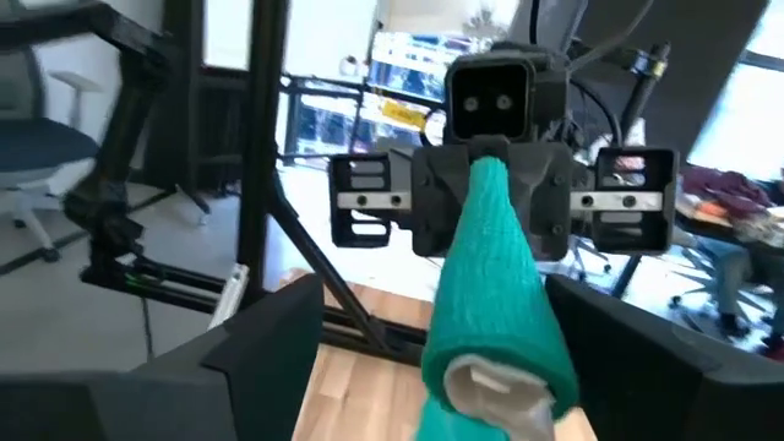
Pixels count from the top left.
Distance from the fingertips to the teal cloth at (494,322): 3.4 cm.
